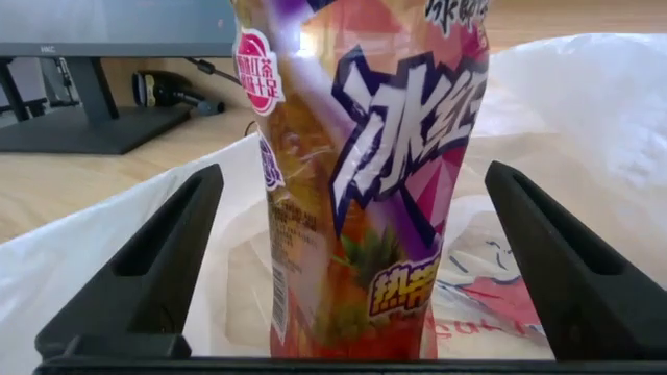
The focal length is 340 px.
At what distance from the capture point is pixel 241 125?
49.5cm

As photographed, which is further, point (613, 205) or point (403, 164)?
point (613, 205)

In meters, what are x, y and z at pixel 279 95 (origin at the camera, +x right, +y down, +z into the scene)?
(-0.010, -0.017, 0.066)

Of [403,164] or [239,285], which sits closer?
[403,164]

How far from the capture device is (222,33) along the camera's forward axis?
384 millimetres

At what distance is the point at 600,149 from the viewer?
140 millimetres

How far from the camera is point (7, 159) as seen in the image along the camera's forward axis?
0.392 meters

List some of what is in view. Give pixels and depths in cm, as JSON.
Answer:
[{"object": "bottle", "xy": [364, 115], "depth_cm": 6.3}]

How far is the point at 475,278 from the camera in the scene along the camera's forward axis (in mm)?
189

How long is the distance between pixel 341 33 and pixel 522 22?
1.323ft

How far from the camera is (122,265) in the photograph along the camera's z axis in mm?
77

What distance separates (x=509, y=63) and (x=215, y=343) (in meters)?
0.205

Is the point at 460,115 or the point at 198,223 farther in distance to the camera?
the point at 198,223

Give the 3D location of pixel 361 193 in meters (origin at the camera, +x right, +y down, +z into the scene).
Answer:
(0.006, 0.002, 0.073)

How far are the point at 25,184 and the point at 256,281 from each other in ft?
1.013

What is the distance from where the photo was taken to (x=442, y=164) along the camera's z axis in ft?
0.251

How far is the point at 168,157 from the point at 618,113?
39.9cm

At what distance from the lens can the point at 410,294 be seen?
0.092 metres
